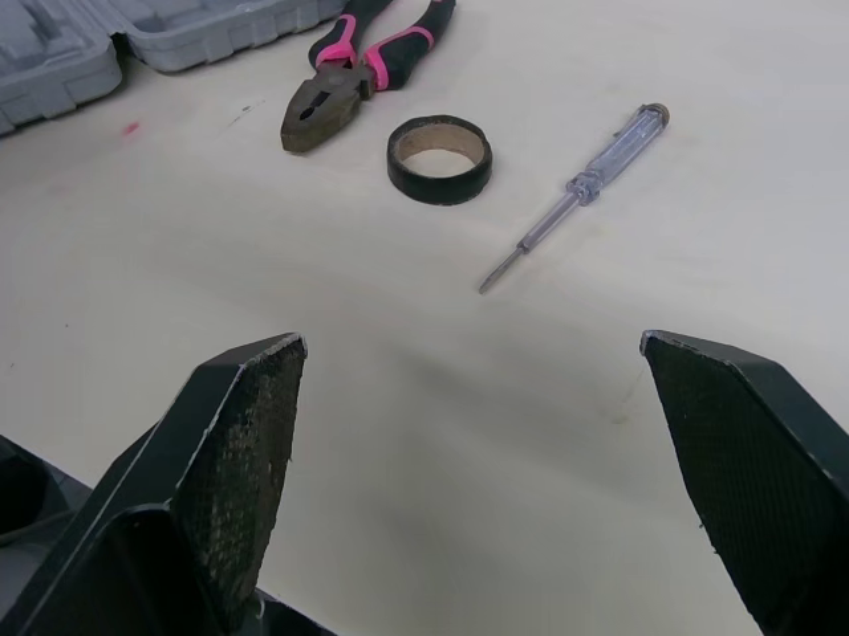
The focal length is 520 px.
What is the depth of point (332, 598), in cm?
11.5
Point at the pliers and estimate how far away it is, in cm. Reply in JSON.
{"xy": [325, 102], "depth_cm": 22.2}
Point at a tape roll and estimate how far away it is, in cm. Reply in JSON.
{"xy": [449, 133], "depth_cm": 21.8}
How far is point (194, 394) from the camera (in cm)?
6.7
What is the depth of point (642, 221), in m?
0.19
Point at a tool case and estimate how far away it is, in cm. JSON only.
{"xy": [57, 47], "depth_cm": 24.4}
